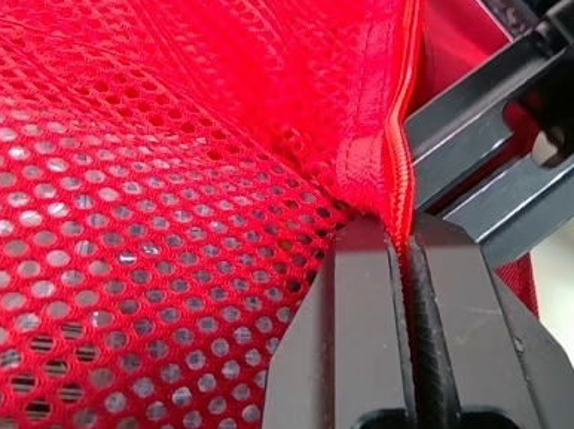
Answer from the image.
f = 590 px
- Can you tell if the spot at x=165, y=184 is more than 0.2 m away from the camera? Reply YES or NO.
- NO.
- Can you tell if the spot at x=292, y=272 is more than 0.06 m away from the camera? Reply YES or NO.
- YES.
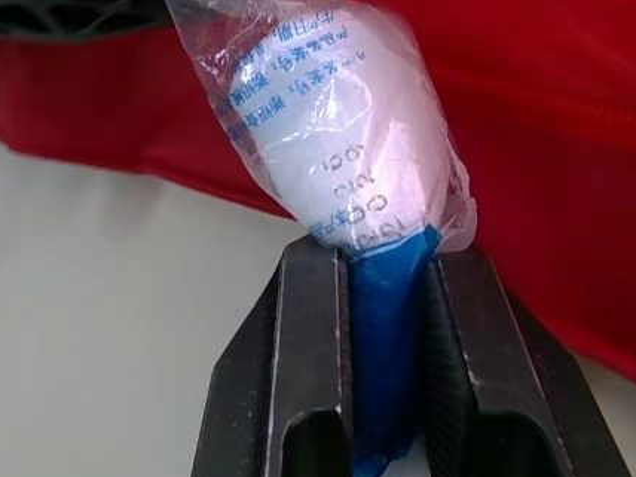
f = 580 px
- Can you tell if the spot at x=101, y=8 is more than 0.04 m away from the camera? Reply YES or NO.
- YES.
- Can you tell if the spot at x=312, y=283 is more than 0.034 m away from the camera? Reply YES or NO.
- YES.
